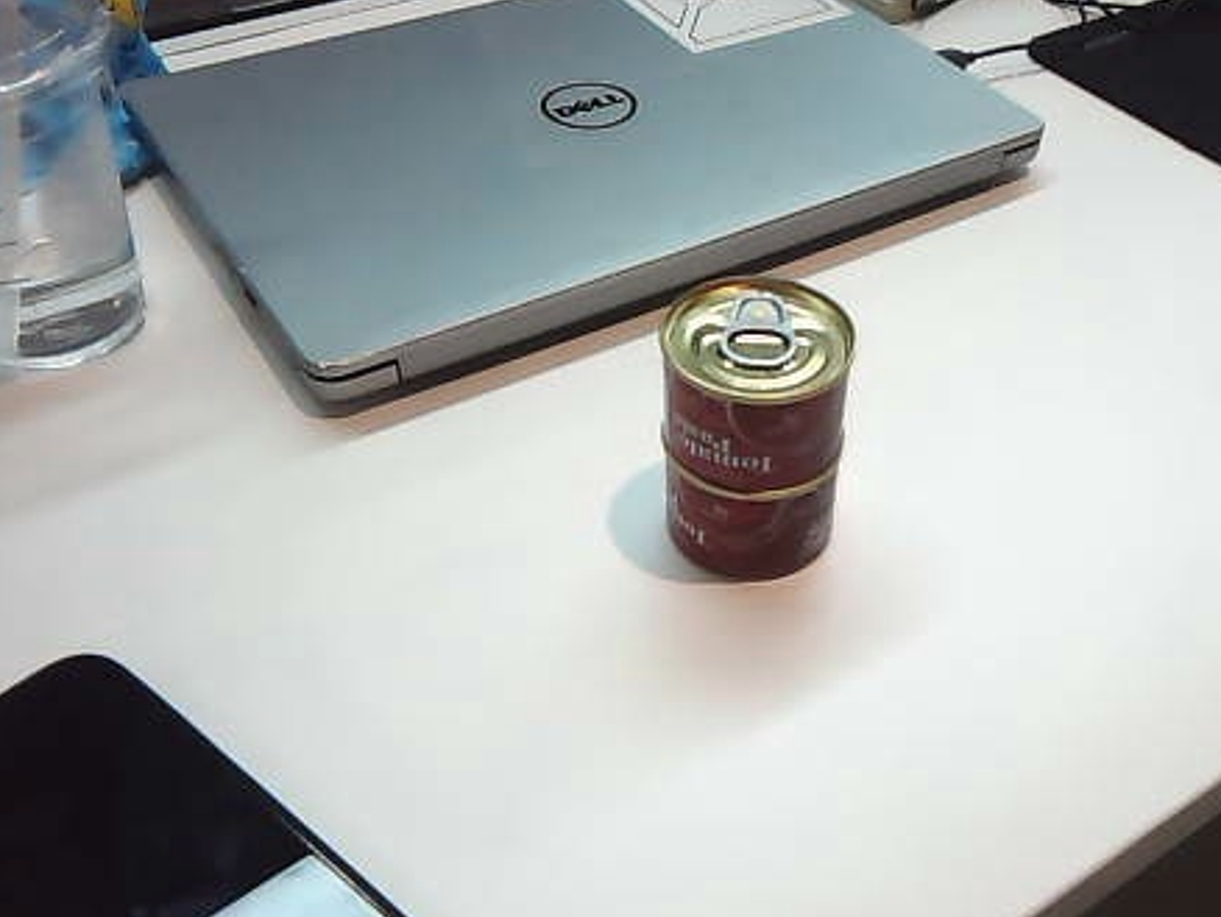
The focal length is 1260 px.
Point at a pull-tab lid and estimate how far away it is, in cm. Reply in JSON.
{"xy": [759, 341], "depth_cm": 35.0}
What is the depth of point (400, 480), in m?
0.405
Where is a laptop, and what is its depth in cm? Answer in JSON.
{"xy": [430, 196], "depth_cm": 48.3}
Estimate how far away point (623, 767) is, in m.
0.333
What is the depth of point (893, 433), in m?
0.430
